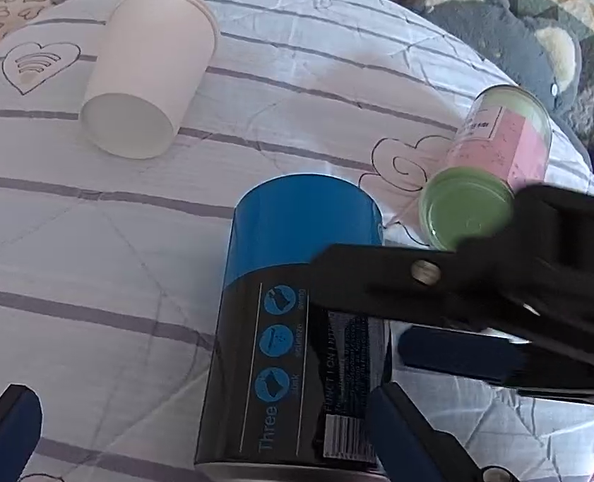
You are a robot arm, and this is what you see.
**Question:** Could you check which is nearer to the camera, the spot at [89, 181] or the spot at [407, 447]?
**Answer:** the spot at [407, 447]

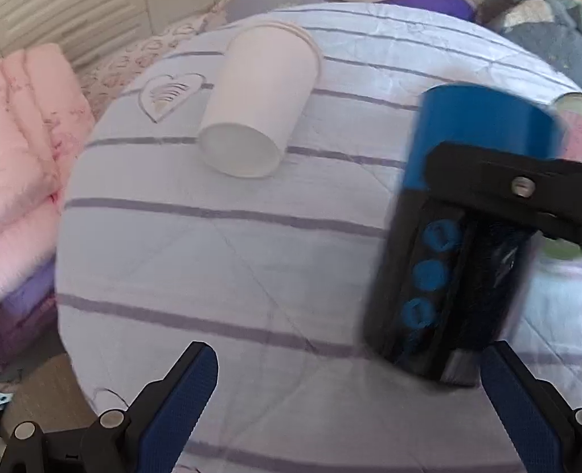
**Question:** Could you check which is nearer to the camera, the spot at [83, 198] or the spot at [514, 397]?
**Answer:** the spot at [514, 397]

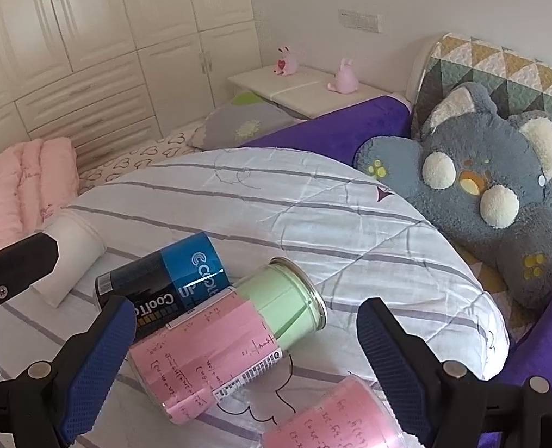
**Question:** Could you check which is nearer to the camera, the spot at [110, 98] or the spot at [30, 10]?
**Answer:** the spot at [30, 10]

